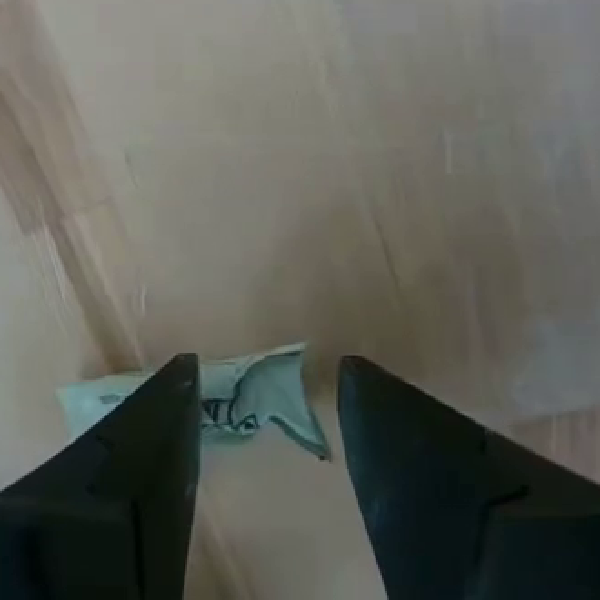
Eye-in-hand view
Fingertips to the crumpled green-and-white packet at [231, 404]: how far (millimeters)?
13 mm

